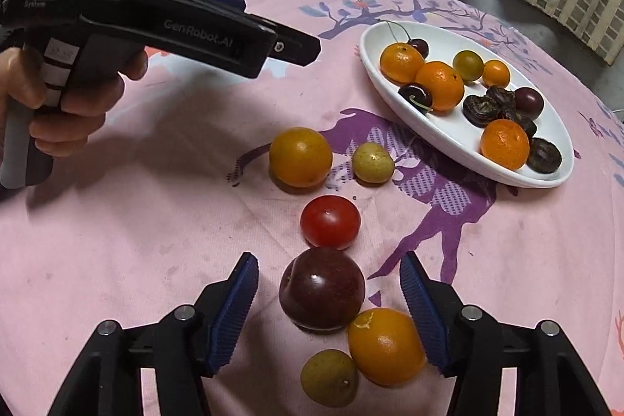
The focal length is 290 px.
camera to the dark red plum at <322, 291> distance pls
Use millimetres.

108 millimetres.

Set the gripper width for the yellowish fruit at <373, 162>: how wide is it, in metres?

0.026 metres.

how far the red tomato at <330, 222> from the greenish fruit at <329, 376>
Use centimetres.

7.3 centimetres.

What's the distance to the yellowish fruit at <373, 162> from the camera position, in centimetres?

17.3 centimetres.

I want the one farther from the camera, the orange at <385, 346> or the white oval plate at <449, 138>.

The white oval plate.

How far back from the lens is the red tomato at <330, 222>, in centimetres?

14.0 centimetres.

